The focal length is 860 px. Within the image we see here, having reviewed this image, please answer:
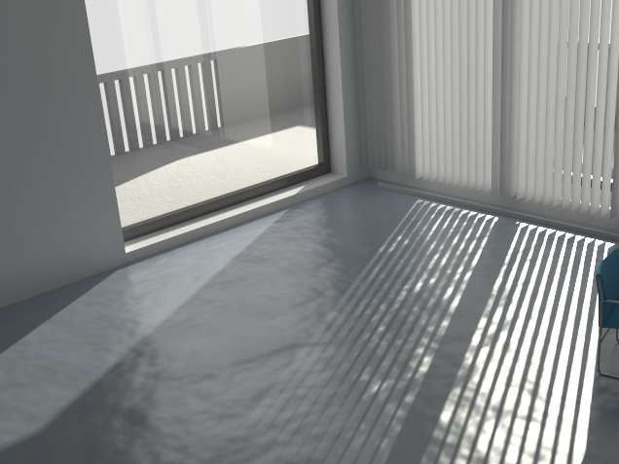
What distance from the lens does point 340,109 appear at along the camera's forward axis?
32.2ft

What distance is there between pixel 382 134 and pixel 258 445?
208 inches

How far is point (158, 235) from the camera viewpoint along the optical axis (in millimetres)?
8557

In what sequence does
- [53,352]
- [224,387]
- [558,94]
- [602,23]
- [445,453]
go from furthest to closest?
[558,94] → [602,23] → [53,352] → [224,387] → [445,453]

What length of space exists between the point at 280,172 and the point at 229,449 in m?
5.03

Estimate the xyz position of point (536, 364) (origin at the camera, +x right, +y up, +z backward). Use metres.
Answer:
(1.54, -0.90, -5.85)

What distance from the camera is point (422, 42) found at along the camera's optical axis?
8983 millimetres

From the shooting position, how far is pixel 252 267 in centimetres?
788

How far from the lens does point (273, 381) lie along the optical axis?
5875 mm

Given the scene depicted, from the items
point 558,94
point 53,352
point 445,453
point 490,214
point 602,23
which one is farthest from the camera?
point 490,214

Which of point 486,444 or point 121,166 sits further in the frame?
point 121,166

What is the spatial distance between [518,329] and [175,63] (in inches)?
169

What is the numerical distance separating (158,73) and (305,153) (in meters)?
2.20

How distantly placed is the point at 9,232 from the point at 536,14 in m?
5.09

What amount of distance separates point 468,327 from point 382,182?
12.6 feet

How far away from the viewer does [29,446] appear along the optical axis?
5.33m

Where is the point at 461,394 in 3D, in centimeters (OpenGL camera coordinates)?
(98, -105, -555)

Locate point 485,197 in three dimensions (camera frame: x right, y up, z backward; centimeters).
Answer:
(184, 36, -911)

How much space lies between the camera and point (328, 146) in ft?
33.1

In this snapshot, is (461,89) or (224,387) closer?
(224,387)

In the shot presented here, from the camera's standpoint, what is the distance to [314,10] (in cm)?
952

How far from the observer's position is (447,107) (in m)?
8.99

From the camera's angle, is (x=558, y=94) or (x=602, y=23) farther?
(x=558, y=94)
